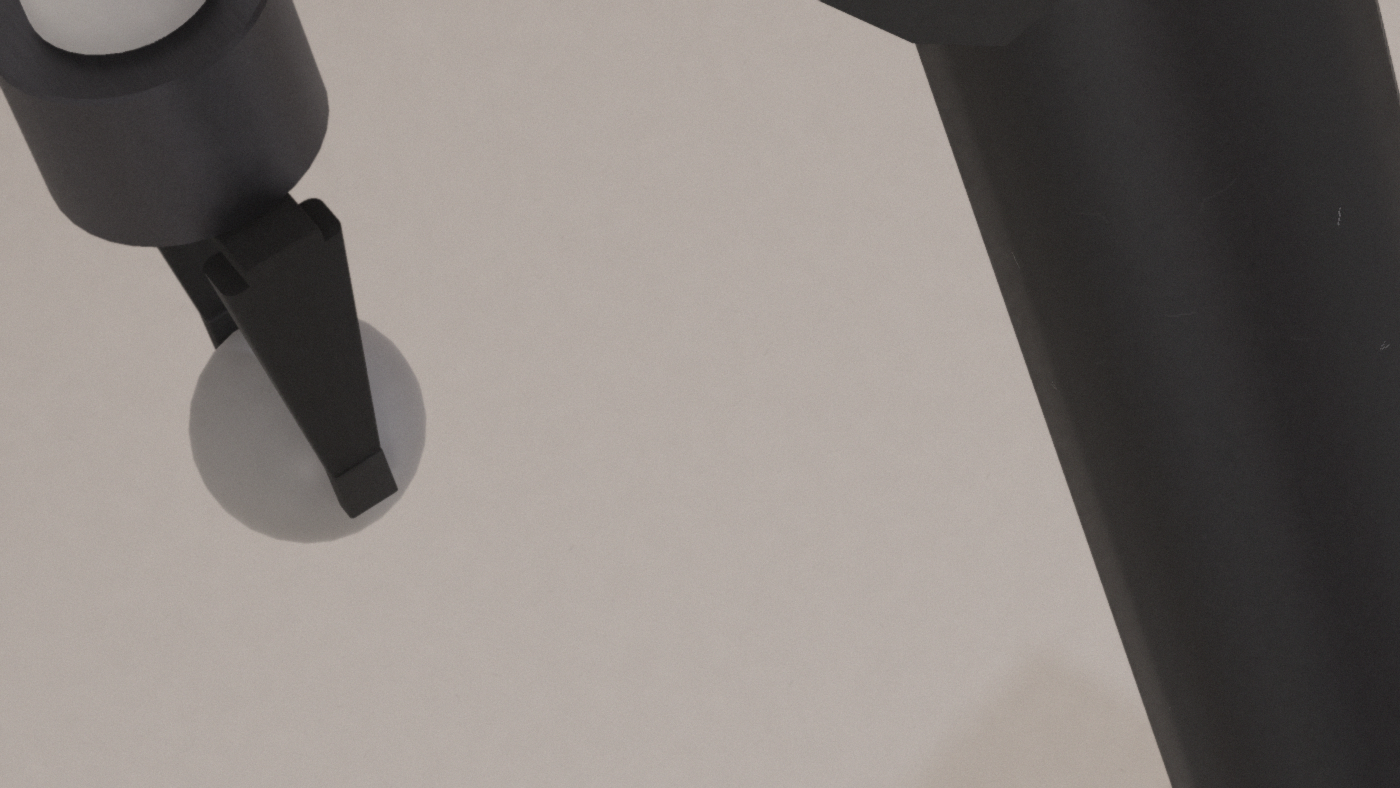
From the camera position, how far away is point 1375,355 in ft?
2.330

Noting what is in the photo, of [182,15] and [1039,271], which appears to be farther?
[182,15]

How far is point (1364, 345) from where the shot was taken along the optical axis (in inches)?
27.83

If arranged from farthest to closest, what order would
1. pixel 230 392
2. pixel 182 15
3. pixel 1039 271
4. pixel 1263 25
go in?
1. pixel 230 392
2. pixel 182 15
3. pixel 1039 271
4. pixel 1263 25

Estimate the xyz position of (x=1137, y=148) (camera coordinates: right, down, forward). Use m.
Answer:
(0.072, -0.041, 0.661)

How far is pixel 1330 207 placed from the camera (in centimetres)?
68.3

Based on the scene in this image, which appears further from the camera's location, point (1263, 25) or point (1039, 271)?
point (1039, 271)

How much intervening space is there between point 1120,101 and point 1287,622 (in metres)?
0.136

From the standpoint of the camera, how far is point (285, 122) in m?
1.005

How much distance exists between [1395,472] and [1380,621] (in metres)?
0.035

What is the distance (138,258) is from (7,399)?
12.7 cm

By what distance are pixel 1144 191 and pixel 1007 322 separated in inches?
65.51

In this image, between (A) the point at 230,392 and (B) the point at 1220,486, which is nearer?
(B) the point at 1220,486

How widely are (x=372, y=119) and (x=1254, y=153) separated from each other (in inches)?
75.33

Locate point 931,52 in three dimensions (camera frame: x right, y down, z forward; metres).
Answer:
(0.039, -0.058, 0.676)

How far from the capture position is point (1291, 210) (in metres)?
0.677

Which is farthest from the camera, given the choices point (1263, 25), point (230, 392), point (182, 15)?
point (230, 392)

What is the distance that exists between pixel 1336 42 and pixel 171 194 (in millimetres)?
410

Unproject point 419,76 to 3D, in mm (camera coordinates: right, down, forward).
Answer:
(-180, -203, 2566)

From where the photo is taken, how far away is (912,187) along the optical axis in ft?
7.916

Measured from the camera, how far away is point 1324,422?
0.712m

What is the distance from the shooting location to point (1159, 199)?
0.669 metres

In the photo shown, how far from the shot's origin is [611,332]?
2391 mm
